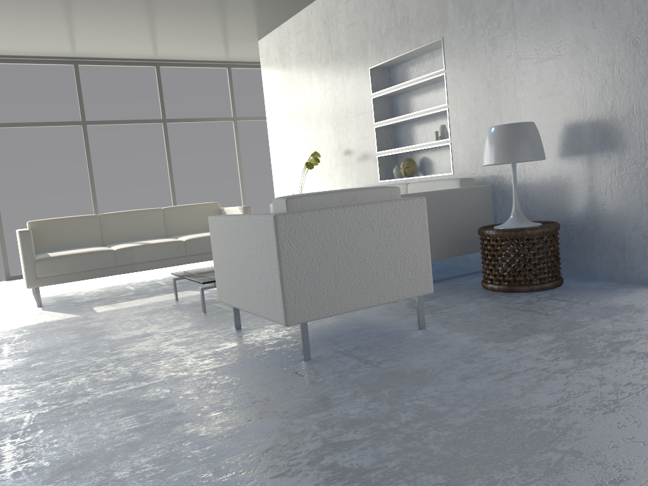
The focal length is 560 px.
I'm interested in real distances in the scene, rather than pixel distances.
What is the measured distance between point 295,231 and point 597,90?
2.01 m

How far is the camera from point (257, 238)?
229 cm

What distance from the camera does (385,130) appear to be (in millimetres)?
4947

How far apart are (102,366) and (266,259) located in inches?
35.6

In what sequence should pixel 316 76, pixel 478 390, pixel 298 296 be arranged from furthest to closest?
1. pixel 316 76
2. pixel 298 296
3. pixel 478 390

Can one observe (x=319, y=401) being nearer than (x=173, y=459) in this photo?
No

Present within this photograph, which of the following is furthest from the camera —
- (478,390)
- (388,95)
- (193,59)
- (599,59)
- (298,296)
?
(193,59)

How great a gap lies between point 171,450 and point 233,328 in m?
1.39

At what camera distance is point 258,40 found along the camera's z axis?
667 centimetres

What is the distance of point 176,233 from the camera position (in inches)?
211

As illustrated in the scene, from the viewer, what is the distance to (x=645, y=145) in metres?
2.89

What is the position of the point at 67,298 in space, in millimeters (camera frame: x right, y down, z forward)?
(-2090, 451, 4572)

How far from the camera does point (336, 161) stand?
18.1 ft

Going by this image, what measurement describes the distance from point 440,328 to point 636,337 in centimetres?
77

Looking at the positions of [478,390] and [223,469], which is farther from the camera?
[478,390]

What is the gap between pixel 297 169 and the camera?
20.5 ft

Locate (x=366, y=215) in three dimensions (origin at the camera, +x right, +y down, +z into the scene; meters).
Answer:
(0.18, -0.11, 2.33)

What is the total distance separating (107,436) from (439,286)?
230 cm

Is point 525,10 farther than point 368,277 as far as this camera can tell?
Yes

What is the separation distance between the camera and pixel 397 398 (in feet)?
5.73

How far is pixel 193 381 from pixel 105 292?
2883 mm

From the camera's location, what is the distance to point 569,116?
3247 mm

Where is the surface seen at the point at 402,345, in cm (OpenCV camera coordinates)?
(32, 42, 231)
